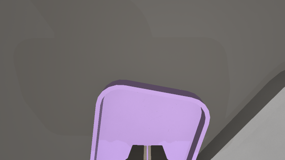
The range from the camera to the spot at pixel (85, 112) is 12.2 cm.
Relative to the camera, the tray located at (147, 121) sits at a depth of 11.9 cm.
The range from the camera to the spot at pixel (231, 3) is 9.6 cm.
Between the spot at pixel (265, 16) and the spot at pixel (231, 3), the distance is 2.2 cm.
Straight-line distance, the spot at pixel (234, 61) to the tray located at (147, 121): 7.2 cm.
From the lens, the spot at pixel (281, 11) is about 9.6 cm away.
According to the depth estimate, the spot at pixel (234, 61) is 10.6 cm from the camera.
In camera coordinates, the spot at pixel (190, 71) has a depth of 10.9 cm.
